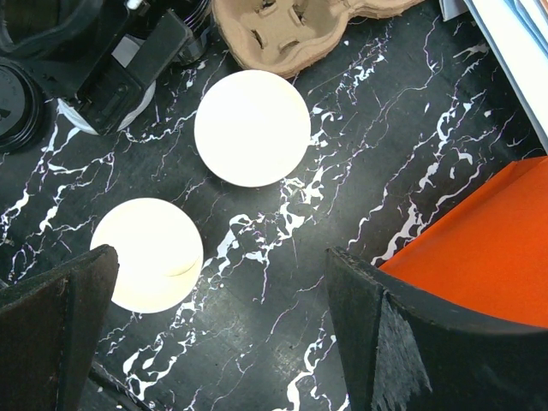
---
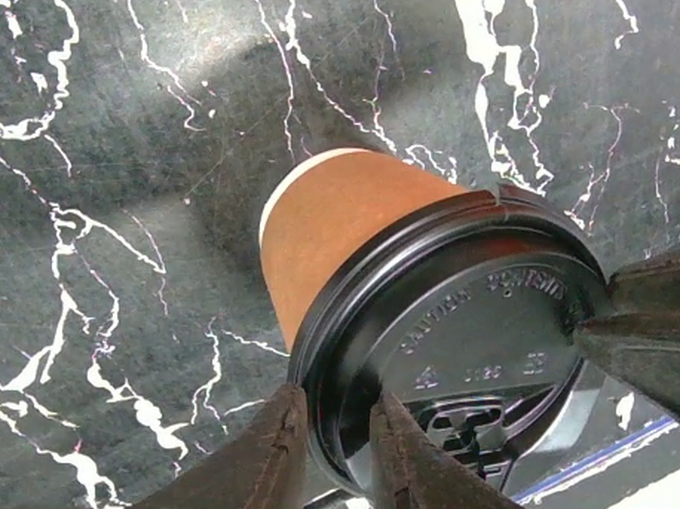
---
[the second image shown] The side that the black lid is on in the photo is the right.
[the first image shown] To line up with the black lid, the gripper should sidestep left.
